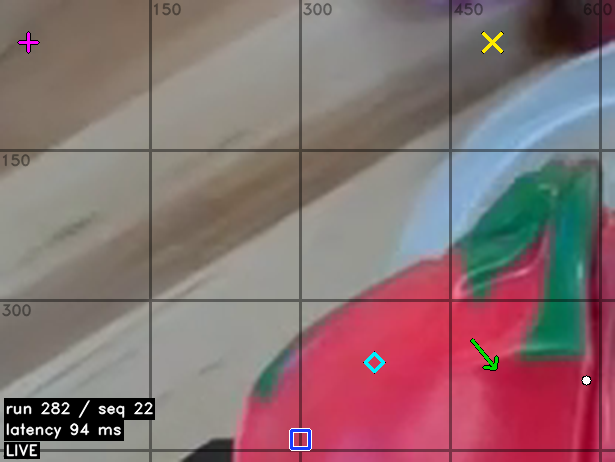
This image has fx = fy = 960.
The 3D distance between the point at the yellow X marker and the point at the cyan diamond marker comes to 7.2 inches.
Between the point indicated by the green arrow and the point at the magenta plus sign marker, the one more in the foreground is the point indicated by the green arrow.
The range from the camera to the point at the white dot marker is 2.9 inches.
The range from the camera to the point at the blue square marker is 3.2 inches.
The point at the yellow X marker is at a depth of 9.8 inches.
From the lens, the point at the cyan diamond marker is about 3.2 inches away.
